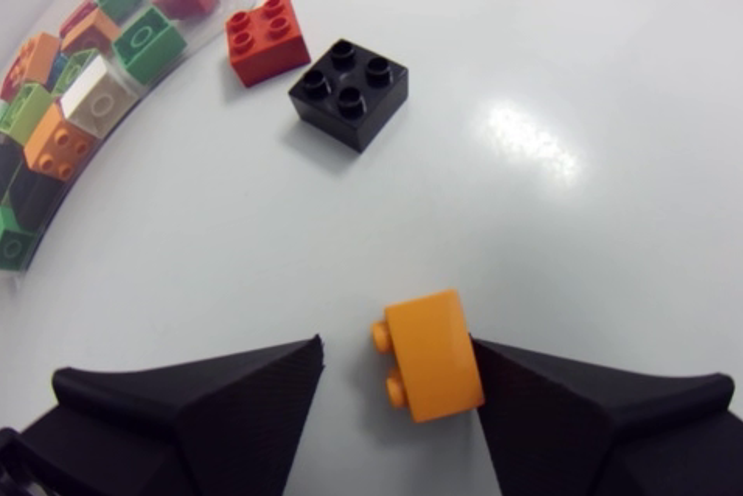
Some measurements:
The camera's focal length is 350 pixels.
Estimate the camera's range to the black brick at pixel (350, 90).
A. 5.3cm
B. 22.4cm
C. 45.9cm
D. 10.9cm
D
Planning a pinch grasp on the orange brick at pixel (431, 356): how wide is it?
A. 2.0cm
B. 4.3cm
A
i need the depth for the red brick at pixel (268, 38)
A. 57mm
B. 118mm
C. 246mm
B
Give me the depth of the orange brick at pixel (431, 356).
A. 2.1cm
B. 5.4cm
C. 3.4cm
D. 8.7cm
D
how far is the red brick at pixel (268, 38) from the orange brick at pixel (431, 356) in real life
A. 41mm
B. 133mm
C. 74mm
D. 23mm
B
